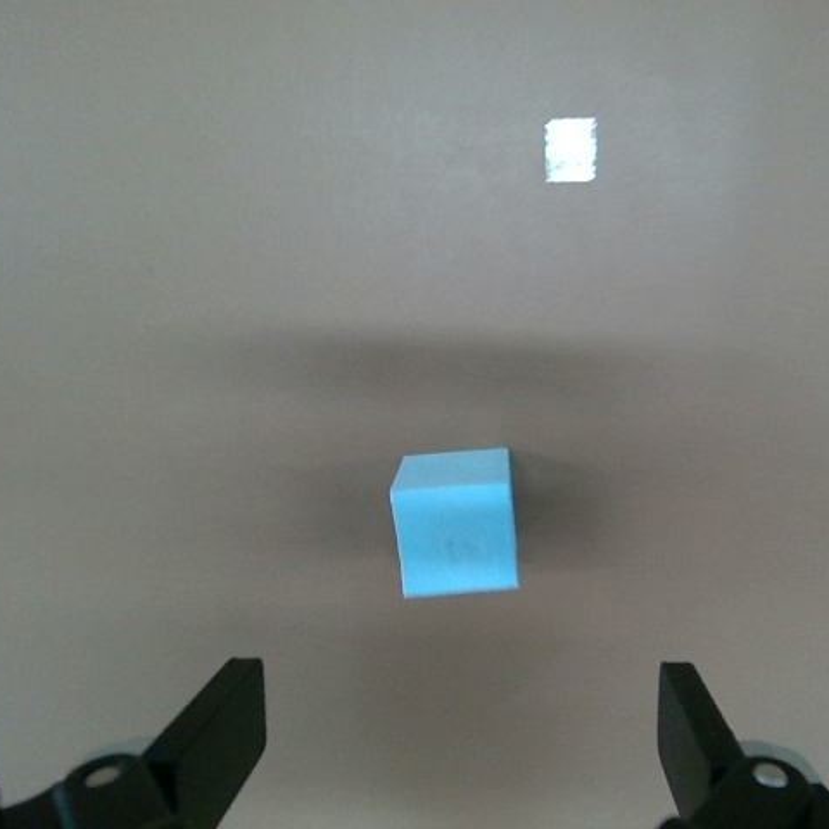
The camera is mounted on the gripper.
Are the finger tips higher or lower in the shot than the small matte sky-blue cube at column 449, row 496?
In the shot, the finger tips appear lower than the small matte sky-blue cube at column 449, row 496.

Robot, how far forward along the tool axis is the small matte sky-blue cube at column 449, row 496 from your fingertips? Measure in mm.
Around 177 millimetres to go.

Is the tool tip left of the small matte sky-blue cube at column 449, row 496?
no

